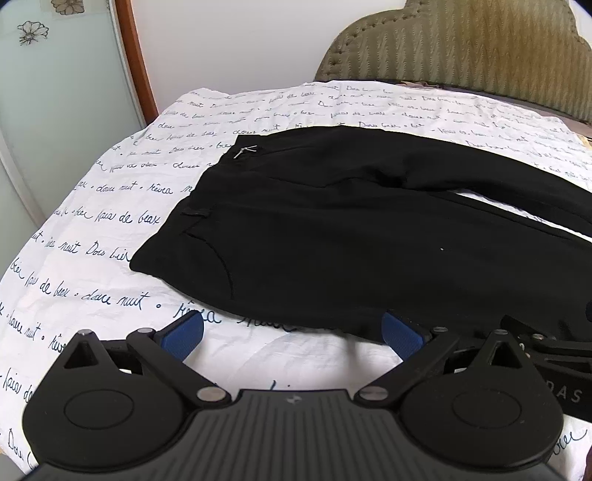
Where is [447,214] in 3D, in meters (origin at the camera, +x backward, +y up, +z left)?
(-0.248, 0.033, -0.153)

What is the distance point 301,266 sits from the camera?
0.227 metres

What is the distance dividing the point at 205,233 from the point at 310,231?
0.102 meters

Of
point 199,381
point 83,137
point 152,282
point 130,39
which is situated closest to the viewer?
point 199,381

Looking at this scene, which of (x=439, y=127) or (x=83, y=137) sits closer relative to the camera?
(x=439, y=127)

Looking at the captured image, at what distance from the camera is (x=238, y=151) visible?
403mm

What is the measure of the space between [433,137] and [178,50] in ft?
3.553

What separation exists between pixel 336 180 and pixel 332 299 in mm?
155

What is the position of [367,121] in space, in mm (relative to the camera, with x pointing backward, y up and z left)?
(-475, 237, -137)

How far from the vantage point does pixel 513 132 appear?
44.7 cm

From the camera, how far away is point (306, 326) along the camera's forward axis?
185 millimetres

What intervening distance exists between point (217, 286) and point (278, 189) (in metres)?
0.138

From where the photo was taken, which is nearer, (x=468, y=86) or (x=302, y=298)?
(x=302, y=298)

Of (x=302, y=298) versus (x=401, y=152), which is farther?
(x=401, y=152)

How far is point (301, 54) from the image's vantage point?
0.914m

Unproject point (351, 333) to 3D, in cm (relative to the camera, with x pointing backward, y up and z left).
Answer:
(-18.0, -5.8, -3.9)

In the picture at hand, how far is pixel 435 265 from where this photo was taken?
0.674ft

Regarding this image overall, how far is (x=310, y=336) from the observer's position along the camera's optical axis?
0.190m

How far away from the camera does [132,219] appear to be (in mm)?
317

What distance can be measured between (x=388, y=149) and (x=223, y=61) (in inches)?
38.48

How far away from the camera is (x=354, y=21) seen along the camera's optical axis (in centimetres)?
80.0

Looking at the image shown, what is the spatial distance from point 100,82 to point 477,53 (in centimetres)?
154.5

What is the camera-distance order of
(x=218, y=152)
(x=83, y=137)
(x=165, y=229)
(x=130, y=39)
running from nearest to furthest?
(x=165, y=229) → (x=218, y=152) → (x=83, y=137) → (x=130, y=39)
